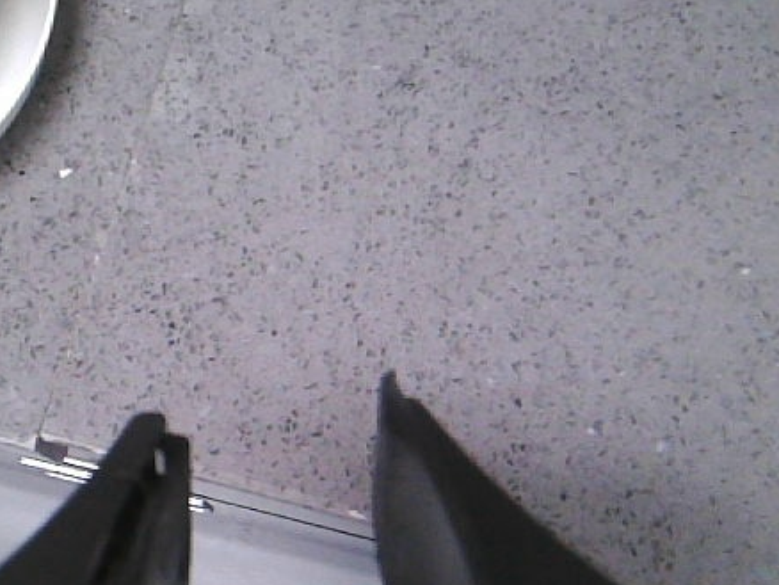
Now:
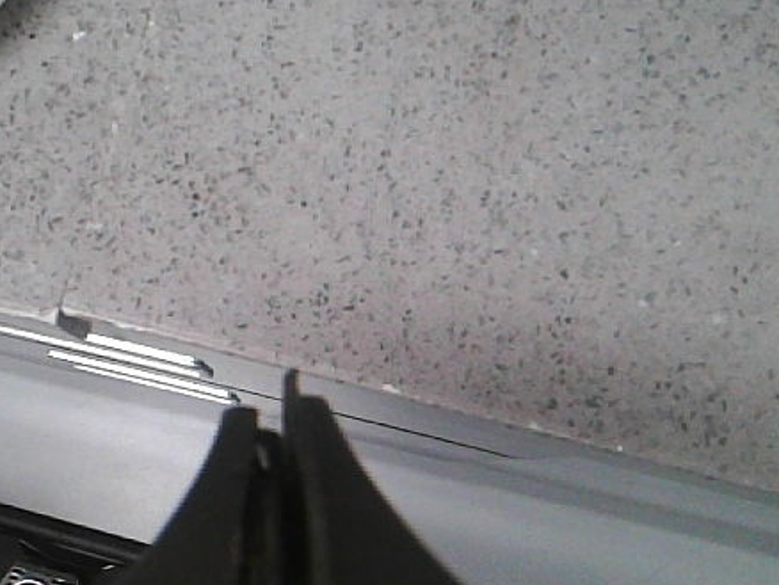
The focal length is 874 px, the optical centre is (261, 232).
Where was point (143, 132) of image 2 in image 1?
[123, 263]
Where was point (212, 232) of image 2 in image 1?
[187, 359]
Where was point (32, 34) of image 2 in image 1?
[22, 171]
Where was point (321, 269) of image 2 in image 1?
[289, 396]
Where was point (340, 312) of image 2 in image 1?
[308, 438]
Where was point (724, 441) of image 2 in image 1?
[671, 567]
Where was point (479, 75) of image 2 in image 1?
[435, 213]
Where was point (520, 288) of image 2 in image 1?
[477, 416]
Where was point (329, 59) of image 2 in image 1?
[298, 197]
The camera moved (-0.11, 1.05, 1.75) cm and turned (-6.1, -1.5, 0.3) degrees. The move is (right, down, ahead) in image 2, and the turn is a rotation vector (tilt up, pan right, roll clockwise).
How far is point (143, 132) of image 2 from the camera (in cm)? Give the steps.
Same point in image 1: (123, 263)
Lens distortion: small
Corrected for the turn = (123, 263) rotated by (6.1, 1.5, -0.3) degrees = (146, 171)
Shift in y = 171 - 132 = 39 px
Pixels from centre = 171 - 232 = -61 px
Depth = (focal length * move down - pixels from centre * move ahead) / shift = (874 * 1.05 - (-61) * 1.75) / 39 = (917.7 - (-106.75)) / 39 = 1024.45 / 39 = 26.3 cm
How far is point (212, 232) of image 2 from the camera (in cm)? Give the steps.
Same point in image 1: (187, 359)
Lens distortion: small
Corrected for the turn = (187, 359) rotated by (6.1, 1.5, -0.3) degrees = (211, 265)
Shift in y = 265 - 232 = 33 px
Pixels from centre = 265 - 232 = 33 px
Depth = (focal length * move down - pixels from centre * move ahead) / shift = (874 * 1.05 - 33 * 1.75) / 33 = (917.7 - 57.75) / 33 = 859.95 / 33 = 26.1 cm
